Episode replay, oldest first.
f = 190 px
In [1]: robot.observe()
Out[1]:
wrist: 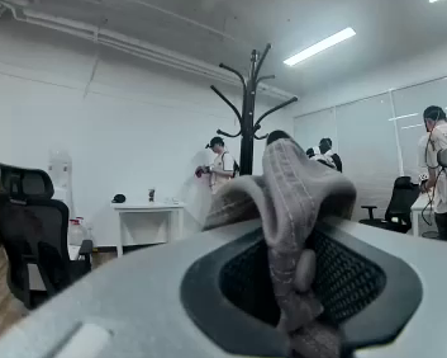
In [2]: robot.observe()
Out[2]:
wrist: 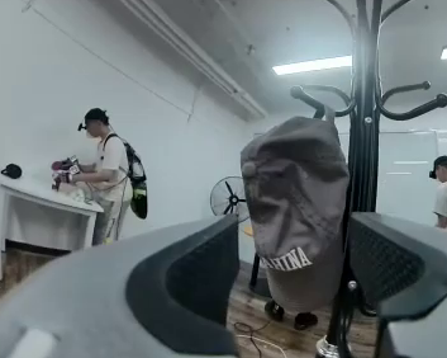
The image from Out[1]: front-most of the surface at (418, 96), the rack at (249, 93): the rack at (249, 93)
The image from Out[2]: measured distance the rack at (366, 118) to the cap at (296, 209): 0.20 metres
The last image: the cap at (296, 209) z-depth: 0.21 metres
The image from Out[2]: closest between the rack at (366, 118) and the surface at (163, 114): the rack at (366, 118)
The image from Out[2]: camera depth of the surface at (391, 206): 2.22 metres
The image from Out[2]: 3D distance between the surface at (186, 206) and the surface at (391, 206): 3.21 metres
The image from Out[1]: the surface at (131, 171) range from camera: 3.03 metres
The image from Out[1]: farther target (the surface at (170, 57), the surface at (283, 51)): the surface at (283, 51)
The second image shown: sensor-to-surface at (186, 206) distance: 3.30 metres
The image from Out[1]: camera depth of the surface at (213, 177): 3.28 metres
